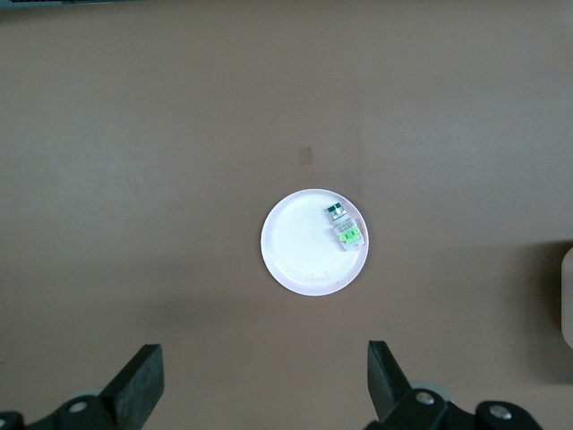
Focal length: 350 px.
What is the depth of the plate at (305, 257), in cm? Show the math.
Physical span: about 18.3 cm
Opposite edges: (314, 189), (314, 295)
Span in the image = 295 - 189 = 106 px
Depth = focal length * physical span / span in the image = 350 * 18.3 / 106 = 60.4 cm
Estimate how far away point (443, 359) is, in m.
0.61
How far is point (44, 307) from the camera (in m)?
0.63
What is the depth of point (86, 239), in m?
0.62
